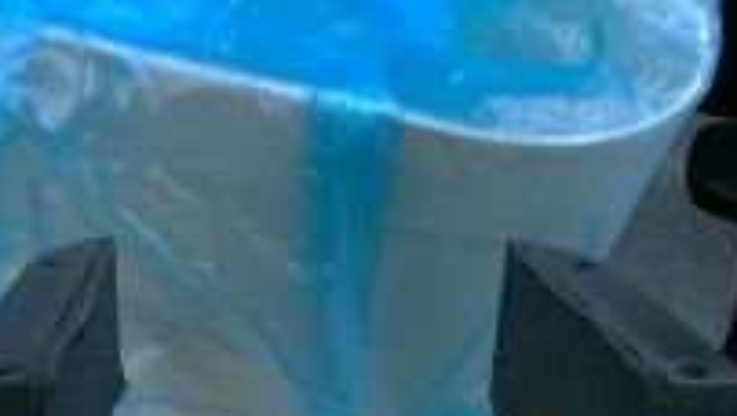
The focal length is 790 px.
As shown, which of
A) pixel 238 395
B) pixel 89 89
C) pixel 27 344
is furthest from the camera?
pixel 238 395

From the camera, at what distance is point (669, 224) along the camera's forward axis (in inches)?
56.83

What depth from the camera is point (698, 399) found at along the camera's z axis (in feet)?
0.244

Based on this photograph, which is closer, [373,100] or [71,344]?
[71,344]

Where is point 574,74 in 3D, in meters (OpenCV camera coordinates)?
(0.032, -0.021, 0.135)

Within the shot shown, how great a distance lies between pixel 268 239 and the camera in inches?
4.93

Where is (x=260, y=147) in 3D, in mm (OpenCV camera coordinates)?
(-16, -9, 119)

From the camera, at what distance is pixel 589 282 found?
0.093 meters

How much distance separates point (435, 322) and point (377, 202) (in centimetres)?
3.0

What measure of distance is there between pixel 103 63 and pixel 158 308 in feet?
0.140

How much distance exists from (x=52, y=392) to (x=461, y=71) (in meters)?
0.093

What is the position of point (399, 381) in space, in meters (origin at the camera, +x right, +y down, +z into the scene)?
(0.005, 0.032, 0.149)

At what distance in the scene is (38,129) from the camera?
0.392 ft

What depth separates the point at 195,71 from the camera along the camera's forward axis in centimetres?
11.8

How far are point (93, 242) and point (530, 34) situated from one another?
0.297 feet

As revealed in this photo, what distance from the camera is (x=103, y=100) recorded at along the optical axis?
11.8 cm

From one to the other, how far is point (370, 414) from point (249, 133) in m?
0.060

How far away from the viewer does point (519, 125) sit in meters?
0.121

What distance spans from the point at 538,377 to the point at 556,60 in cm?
7.1

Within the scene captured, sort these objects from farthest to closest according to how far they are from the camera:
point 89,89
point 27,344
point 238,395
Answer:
point 238,395
point 89,89
point 27,344

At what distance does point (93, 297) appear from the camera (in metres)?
0.086

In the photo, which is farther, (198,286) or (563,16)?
(563,16)
